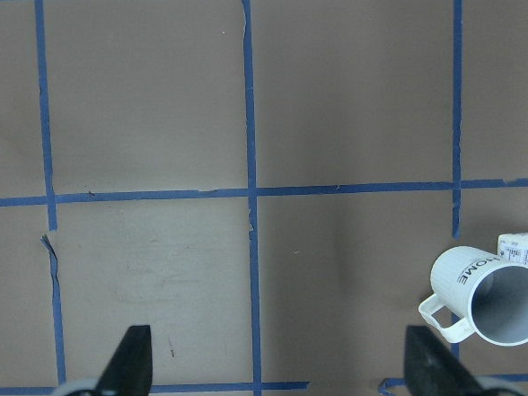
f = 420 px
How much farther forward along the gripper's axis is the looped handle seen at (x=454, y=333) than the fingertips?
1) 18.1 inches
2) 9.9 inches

2

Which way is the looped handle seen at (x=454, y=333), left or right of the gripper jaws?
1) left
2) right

2

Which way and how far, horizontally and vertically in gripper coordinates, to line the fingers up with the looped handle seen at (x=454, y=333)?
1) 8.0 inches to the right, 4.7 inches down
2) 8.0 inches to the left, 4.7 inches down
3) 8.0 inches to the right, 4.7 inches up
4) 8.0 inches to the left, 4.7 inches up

1

